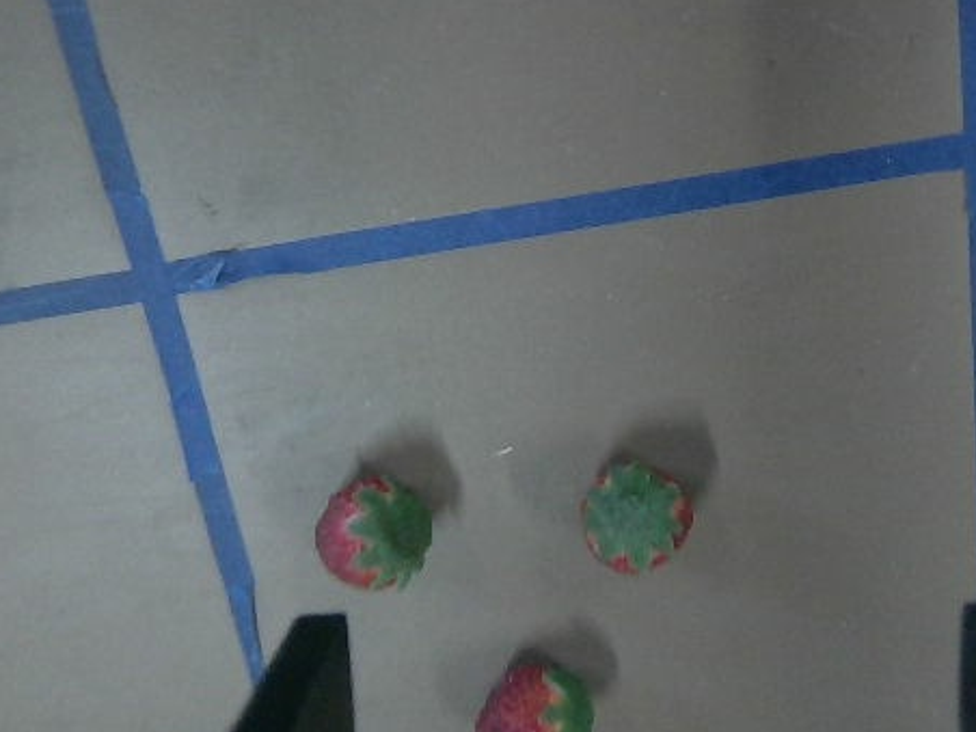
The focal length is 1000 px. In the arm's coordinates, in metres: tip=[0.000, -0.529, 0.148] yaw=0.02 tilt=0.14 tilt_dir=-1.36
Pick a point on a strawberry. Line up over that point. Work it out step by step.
Strawberry: at (376, 525)
Where the gripper would land: (604, 355)
Error right in the image ≈ -0.066 m
Error up in the image ≈ -0.039 m
Image right, in the arm's axes = (cos(yaw), sin(yaw)) = (cos(0.02), sin(0.02)) = (1.000, 0.020)
Image up, in the arm's axes = (-sin(yaw), cos(yaw)) = (-0.020, 1.000)
Move = error right * image right + error up * image up = -0.066 * (1.000, 0.020) + (-0.039) * (-0.020, 1.000) = (-0.065, -0.040) m
Goal = tip + move = (0.000, -0.529) + (-0.065, -0.040) = (-0.065, -0.569) m
Distance to move = sqrt((-0.065)^2 + (-0.040)^2) = 0.076 m
Already lined up (within 0.02 m)? 0.076 >= 0.02, so no
